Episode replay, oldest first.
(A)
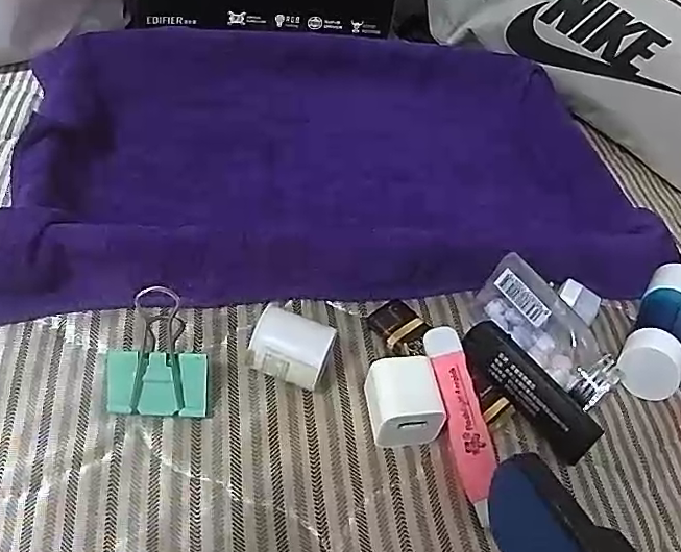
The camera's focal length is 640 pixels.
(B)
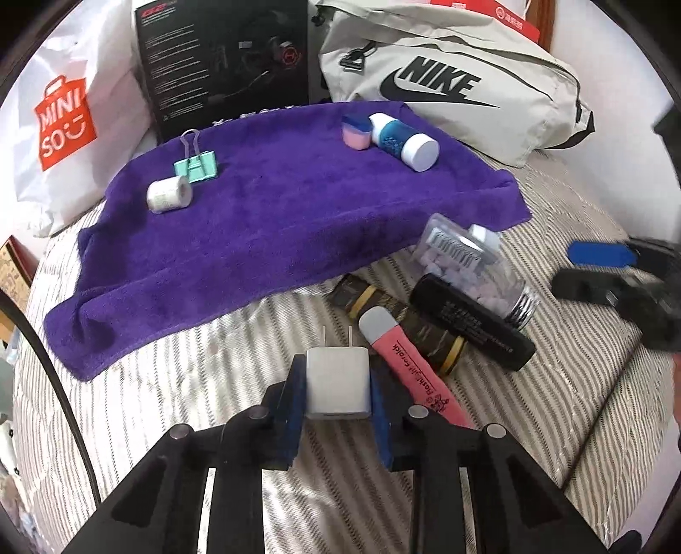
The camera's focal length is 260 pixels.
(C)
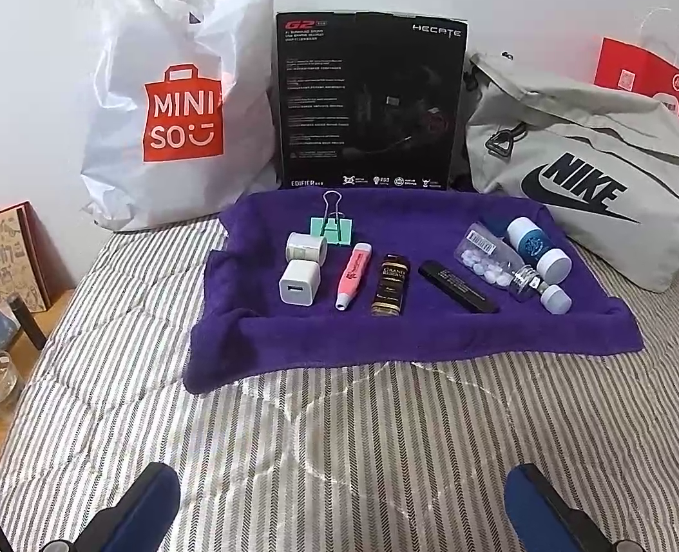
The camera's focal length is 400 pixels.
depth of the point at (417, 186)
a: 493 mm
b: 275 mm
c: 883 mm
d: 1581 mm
a: 493 mm
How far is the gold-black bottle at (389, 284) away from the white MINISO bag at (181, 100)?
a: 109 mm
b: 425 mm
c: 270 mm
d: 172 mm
c: 270 mm
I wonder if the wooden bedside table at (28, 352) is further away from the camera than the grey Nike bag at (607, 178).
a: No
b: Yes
b: Yes
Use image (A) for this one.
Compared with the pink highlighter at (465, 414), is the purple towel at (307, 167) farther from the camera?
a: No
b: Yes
b: Yes
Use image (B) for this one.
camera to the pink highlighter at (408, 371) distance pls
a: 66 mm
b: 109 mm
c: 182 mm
b: 109 mm
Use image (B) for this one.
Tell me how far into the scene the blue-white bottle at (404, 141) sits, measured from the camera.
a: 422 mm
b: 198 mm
b: 198 mm
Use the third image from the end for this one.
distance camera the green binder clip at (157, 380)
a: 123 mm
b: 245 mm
b: 245 mm
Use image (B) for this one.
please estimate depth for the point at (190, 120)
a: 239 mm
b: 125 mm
a: 239 mm
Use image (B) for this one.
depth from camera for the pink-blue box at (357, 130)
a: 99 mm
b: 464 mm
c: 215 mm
c: 215 mm
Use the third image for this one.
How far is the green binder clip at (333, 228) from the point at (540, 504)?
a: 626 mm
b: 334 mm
b: 334 mm
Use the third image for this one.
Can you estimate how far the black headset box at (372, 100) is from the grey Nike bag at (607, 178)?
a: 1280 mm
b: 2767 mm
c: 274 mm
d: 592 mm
c: 274 mm
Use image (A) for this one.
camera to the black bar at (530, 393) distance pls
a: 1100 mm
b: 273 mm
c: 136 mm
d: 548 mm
b: 273 mm
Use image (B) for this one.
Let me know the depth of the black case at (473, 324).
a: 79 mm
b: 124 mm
b: 124 mm
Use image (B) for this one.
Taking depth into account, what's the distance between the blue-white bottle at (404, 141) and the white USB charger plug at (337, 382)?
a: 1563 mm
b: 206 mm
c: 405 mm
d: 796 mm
b: 206 mm
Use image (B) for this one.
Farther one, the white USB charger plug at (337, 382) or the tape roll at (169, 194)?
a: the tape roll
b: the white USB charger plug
a: the tape roll
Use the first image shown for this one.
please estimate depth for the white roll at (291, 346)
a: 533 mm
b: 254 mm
b: 254 mm
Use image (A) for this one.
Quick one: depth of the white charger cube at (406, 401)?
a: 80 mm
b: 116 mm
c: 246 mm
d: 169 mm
c: 246 mm
